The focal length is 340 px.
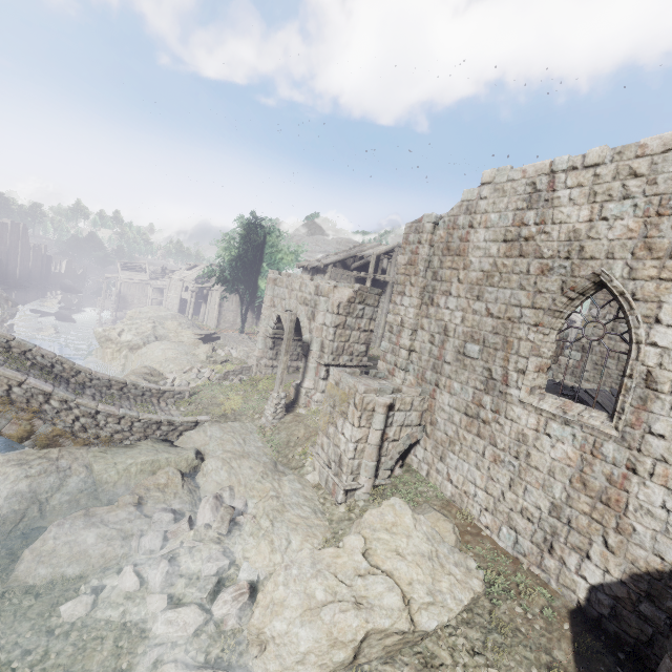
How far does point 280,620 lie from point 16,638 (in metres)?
5.45

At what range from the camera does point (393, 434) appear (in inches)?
415

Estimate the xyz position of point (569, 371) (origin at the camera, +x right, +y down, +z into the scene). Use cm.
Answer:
(1129, 170, 1623)

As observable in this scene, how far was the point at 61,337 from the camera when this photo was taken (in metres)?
36.3

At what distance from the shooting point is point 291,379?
18.1 meters

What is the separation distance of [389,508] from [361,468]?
9.74ft

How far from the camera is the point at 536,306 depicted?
8430 mm

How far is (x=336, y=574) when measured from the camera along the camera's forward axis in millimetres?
6312

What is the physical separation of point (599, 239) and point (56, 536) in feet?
47.9

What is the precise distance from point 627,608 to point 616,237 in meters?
7.31

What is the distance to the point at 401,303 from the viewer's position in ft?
39.2

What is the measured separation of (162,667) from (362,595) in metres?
3.91

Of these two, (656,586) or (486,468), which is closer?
(656,586)

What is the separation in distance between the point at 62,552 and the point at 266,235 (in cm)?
3232

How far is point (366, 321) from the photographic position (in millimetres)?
16359

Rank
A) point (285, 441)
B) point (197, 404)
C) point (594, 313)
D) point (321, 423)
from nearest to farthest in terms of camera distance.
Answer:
point (321, 423) < point (285, 441) < point (197, 404) < point (594, 313)

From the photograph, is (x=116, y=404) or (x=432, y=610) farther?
(x=116, y=404)

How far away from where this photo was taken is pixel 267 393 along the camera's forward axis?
17.4 metres

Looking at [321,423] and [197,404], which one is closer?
[321,423]

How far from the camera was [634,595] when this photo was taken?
20.8ft

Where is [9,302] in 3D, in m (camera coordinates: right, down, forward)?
(-40.51, -4.11, 41.75)

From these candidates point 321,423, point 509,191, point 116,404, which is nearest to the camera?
point 509,191

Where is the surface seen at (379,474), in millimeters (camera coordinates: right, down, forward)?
(1362, 4315, 10500)
